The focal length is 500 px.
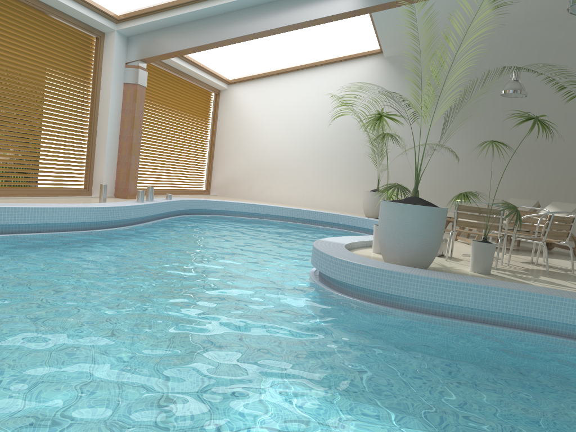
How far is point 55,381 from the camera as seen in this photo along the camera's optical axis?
88.6 inches

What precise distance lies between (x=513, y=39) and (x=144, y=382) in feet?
41.7

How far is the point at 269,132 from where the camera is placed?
45.8 feet

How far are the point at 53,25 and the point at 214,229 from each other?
431 centimetres

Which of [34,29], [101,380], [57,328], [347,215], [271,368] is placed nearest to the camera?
[101,380]

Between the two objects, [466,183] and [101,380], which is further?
[466,183]

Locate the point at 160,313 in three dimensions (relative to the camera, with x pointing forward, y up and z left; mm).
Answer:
(3432, -671, 877)

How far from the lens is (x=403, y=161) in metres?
13.0

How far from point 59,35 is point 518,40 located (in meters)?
10.3

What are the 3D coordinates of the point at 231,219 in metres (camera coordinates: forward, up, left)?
(10.68, -0.07, 1.21)

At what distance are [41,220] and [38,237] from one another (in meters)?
0.32

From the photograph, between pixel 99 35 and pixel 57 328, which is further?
pixel 99 35

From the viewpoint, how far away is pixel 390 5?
8.29 m

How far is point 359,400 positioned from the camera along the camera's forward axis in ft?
7.88

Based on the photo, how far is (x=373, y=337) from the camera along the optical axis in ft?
11.2

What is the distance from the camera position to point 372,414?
2.28 metres

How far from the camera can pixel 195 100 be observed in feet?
44.4

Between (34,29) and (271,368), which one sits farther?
(34,29)

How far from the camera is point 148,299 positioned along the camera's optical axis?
148 inches

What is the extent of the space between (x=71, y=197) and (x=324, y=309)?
238 inches

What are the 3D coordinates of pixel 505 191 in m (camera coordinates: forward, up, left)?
(12.41, 0.61, -5.41)

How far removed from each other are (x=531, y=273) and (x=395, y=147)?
25.8 ft

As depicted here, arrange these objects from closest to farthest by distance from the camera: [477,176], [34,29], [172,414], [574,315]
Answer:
[172,414] → [574,315] → [34,29] → [477,176]
